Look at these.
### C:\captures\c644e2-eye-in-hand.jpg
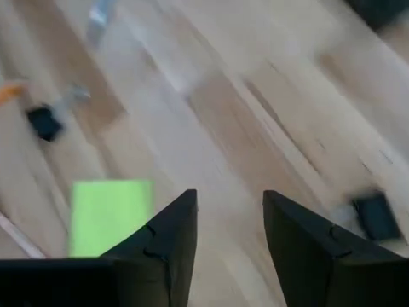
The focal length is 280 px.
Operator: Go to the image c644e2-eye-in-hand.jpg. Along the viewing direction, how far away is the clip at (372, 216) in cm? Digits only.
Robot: 16.8
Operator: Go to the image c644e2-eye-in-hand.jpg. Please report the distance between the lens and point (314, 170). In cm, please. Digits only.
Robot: 18.5
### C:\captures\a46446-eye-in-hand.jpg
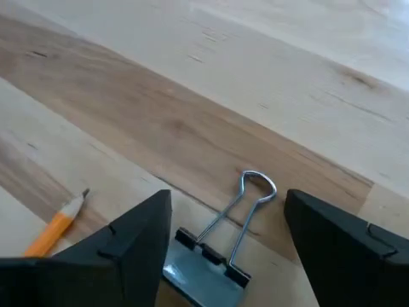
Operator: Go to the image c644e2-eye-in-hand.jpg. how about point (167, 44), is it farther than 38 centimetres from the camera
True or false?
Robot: false
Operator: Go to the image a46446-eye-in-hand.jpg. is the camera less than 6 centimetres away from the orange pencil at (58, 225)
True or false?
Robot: false
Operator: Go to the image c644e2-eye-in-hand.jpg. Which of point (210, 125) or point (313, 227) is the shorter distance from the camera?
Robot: point (313, 227)
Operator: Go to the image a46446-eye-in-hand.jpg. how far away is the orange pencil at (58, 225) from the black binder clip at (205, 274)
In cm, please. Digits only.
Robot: 5.9
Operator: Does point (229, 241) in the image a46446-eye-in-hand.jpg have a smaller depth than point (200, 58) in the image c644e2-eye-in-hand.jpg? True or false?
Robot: true
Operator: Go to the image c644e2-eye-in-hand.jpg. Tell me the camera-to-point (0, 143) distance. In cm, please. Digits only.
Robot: 26.5
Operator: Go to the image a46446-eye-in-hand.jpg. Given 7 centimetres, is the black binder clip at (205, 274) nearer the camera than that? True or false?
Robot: false
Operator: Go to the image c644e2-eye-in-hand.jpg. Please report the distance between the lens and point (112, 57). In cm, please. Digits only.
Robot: 24.6
